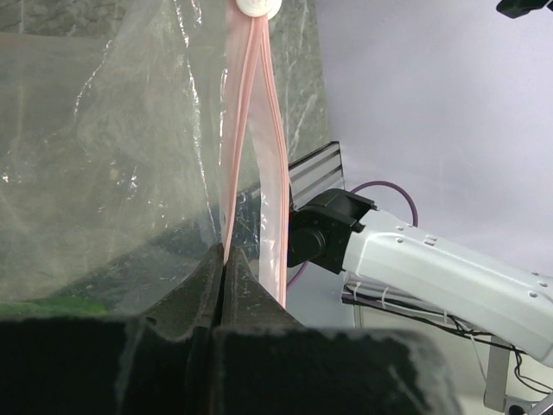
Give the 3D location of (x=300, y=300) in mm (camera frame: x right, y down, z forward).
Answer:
(37, 151, 612)

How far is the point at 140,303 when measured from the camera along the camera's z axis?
1.144 ft

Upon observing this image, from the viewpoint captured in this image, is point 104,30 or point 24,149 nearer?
point 24,149

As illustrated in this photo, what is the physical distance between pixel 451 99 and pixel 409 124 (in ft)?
0.223

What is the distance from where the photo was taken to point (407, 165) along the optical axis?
2.107 feet

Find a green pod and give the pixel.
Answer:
(9,308)

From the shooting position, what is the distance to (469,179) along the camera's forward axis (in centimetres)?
60.0

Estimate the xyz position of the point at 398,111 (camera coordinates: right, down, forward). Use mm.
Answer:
(193, -152, 612)

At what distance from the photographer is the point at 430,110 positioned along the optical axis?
1.930 ft

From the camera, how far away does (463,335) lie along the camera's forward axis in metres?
0.664

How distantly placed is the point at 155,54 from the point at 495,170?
0.502 metres

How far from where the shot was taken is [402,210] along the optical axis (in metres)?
0.678

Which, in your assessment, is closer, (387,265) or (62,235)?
(62,235)

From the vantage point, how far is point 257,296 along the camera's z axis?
0.093 meters

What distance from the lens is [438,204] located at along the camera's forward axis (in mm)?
641

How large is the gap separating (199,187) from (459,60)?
1.345ft

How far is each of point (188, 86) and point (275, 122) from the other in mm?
263

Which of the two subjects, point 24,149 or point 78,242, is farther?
point 78,242
